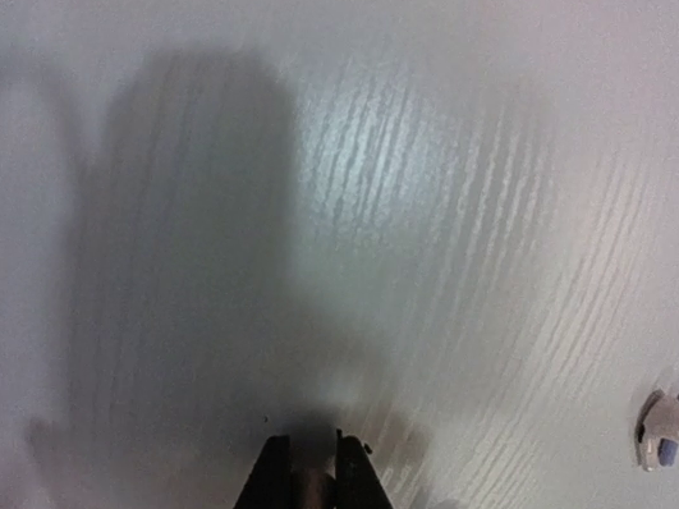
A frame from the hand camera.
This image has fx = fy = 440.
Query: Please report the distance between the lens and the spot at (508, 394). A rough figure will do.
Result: 101mm
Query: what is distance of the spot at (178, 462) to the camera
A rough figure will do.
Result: 95mm
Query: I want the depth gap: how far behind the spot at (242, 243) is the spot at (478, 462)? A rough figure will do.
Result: 20mm
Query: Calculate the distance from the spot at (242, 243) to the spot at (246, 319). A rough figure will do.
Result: 16mm
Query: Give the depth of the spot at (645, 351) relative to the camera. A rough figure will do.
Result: 105mm
